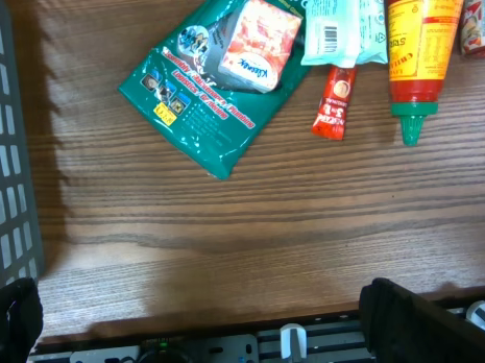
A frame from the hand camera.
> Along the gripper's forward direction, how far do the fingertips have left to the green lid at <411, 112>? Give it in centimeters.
24.7 centimeters
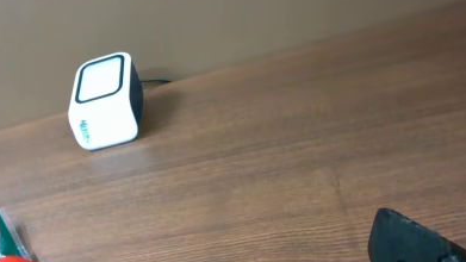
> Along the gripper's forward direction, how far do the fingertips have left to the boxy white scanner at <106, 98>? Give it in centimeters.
38.2 centimeters
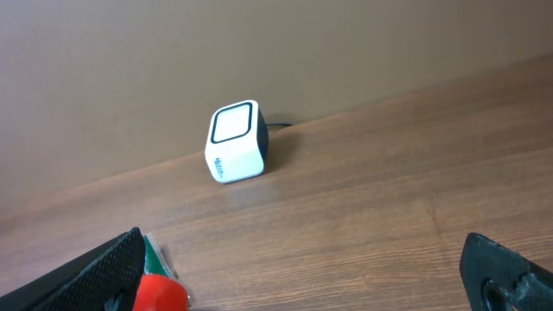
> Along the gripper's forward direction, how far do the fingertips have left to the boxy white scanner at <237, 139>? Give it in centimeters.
38.3 centimeters
